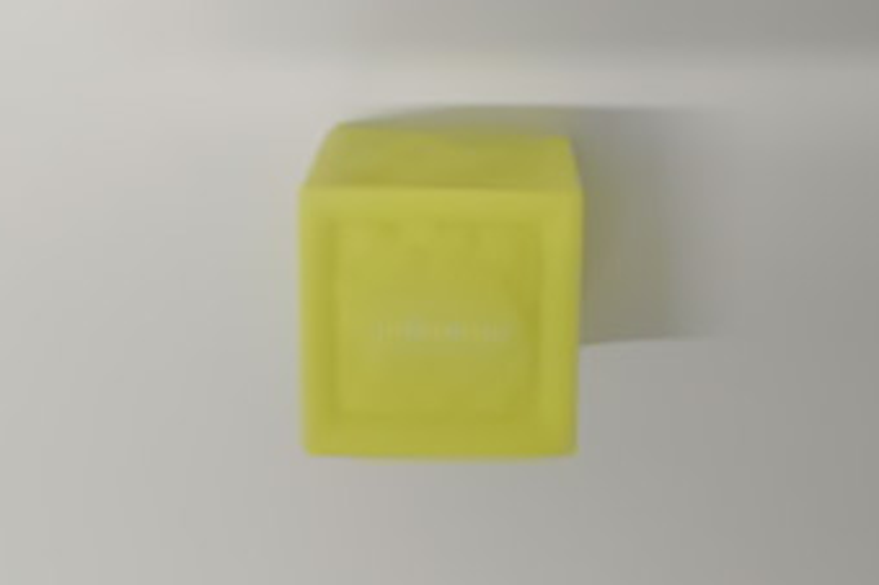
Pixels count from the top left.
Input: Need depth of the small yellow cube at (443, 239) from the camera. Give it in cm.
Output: 24.6
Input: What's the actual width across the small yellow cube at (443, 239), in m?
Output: 0.053
